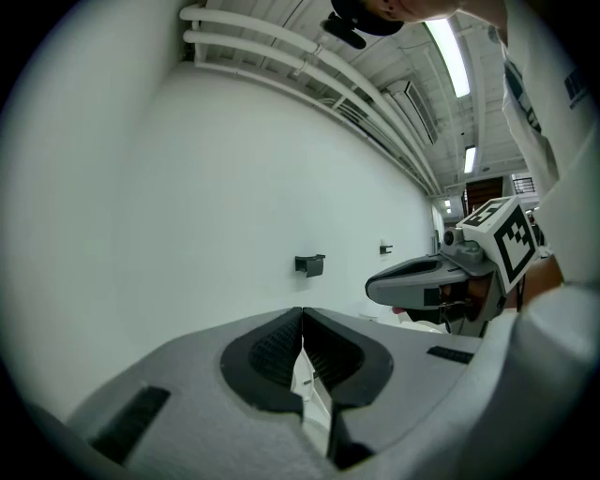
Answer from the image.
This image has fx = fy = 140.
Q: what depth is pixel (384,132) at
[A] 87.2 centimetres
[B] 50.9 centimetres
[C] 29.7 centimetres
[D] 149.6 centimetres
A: D
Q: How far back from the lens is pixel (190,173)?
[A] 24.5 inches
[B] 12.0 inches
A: A
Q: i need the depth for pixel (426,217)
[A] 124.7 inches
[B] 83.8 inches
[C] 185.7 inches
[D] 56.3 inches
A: A
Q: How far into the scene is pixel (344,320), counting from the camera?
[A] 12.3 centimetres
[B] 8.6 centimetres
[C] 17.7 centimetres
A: B
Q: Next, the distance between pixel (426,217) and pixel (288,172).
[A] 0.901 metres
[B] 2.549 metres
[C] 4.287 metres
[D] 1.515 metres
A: C
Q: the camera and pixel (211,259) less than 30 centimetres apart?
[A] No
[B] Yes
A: A
